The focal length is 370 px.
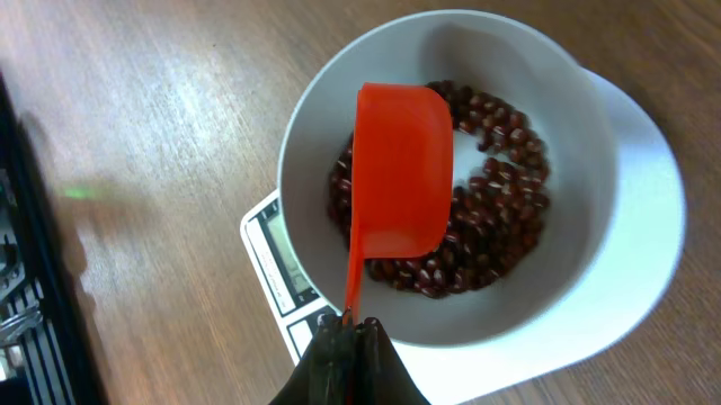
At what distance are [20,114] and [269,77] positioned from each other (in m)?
0.343

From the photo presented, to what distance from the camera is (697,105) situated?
16.7cm

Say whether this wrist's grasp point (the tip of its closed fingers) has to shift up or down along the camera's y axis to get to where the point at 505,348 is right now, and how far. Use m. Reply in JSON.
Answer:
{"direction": "down", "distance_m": 0.032}

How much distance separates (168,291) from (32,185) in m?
0.233

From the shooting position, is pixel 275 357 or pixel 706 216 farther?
pixel 275 357

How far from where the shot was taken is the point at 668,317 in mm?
167

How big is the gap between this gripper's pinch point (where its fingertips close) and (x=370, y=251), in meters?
0.028

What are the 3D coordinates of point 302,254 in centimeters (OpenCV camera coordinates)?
(-2.3, 2.2, 15.1)

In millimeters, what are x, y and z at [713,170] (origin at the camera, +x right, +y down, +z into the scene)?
(161, -14, 164)

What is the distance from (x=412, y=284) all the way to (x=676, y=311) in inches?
4.84

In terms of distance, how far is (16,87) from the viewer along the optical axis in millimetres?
413

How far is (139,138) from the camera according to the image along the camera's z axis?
12.72 inches

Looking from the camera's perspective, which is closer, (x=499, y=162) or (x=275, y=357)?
(x=499, y=162)

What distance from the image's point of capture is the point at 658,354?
6.62 inches

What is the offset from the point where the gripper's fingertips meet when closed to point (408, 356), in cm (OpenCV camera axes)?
(2.7, 4.6, 9.7)

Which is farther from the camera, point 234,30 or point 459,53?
point 234,30

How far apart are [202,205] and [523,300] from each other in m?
0.240

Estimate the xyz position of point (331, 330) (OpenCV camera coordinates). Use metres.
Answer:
(-0.006, 0.029, 0.082)

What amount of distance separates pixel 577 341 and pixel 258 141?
0.227m

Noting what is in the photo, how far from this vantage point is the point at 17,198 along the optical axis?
366 mm

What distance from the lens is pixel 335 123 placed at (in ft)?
0.535

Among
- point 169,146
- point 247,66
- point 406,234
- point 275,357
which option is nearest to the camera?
point 406,234

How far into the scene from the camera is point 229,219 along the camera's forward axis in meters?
0.276

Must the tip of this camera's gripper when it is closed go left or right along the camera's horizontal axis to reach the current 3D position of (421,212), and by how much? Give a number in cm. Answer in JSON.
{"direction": "right", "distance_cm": 1.9}

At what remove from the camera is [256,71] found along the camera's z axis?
0.894ft

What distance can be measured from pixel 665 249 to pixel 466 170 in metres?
0.080

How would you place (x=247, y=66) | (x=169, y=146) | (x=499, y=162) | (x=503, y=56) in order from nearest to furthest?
(x=503, y=56), (x=499, y=162), (x=247, y=66), (x=169, y=146)
